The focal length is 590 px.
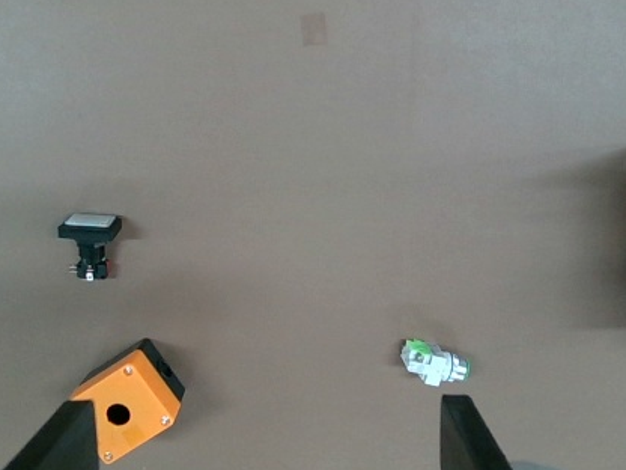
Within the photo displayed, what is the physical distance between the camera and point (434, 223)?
0.578 meters

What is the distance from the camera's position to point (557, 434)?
63.4 cm

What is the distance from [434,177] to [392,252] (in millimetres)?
85

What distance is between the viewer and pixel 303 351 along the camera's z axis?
0.602 meters

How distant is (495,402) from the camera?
62.3 centimetres

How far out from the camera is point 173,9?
525 millimetres

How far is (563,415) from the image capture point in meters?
0.629

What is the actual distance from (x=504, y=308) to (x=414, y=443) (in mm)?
172

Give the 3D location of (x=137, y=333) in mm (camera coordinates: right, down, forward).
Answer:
(-176, 98, 592)

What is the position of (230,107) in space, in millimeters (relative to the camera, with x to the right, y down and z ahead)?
(-78, -121, 546)

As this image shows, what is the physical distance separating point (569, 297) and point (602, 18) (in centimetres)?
27.6

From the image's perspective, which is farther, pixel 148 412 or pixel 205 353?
pixel 205 353

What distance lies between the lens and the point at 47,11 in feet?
1.708

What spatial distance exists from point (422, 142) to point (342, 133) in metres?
0.078

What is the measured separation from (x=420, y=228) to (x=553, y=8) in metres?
0.244

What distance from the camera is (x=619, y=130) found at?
56.5cm

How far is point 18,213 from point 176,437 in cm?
27.7

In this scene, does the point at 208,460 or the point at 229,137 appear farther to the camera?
the point at 208,460

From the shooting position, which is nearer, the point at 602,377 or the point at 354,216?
the point at 354,216

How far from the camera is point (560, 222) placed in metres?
0.583

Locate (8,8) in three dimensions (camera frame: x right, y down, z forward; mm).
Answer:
(-282, -209, 519)
